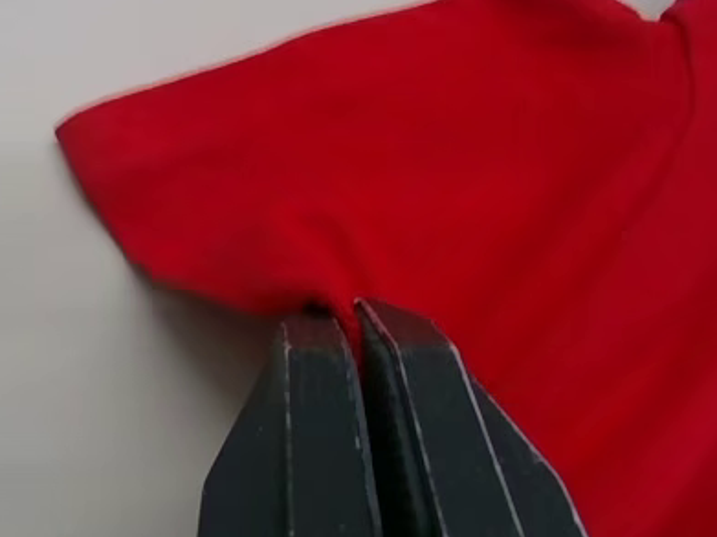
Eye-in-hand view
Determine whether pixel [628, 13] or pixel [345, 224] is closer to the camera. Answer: That would be pixel [345, 224].
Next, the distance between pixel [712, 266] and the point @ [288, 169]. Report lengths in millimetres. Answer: Somewhere around 73 millimetres.
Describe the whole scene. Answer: A red piece of fabric, possibly a garment, fills much of the view from the top down the right side, with a corner pointing to the left. Black gripper jaws with worn, lighter edges come up from the bottom and pinch the fabric near its edge. The surface behind it is plain and light grey, with a soft shadow below the fabric.
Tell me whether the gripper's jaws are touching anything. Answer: Yes, they're touching fabric.
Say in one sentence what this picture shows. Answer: A dark gripper is closed on a piece of red fabric that lies over a pale surface.
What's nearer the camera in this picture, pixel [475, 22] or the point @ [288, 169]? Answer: It looks like the point @ [288, 169] is nearer.
